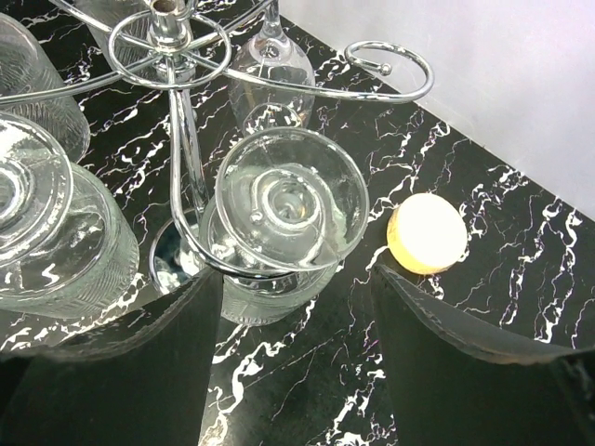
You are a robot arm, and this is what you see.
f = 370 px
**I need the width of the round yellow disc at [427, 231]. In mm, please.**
110

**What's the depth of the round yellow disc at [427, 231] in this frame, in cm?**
48.5

